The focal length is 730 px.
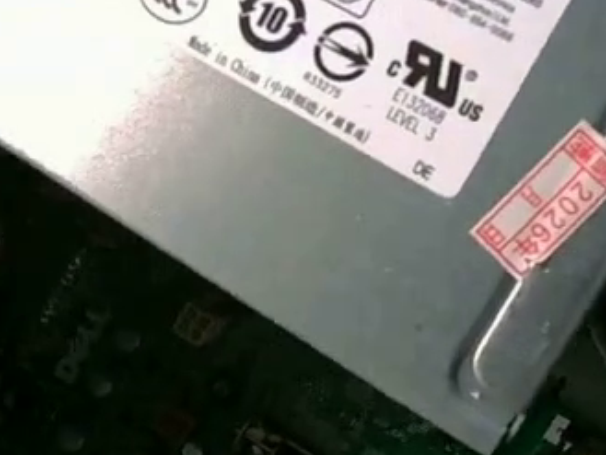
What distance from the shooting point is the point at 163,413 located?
21.9 centimetres

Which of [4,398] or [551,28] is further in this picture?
[4,398]

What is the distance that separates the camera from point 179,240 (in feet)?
0.244

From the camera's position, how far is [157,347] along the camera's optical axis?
226 millimetres

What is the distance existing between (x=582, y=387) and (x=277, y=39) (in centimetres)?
16.3

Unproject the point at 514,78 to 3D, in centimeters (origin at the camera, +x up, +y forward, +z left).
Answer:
(1.4, 6.6, -2.0)

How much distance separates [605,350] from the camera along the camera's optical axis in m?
0.181

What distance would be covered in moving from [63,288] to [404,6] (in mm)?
189

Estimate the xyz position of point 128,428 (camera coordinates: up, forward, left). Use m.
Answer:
(-0.061, 0.226, 0.052)

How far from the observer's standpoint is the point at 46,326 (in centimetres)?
23.6

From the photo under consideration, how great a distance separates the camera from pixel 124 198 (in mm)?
76

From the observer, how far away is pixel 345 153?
7.0cm

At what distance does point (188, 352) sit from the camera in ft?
0.731

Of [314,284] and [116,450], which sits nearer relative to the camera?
[314,284]

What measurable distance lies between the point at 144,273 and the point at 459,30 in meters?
0.175

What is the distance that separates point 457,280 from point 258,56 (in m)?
0.029

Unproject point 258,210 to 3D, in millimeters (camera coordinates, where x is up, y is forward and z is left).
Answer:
(2, 72, 4)

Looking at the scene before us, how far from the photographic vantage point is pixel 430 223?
0.221 feet

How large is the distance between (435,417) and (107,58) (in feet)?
0.159

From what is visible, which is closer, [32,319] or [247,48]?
[247,48]
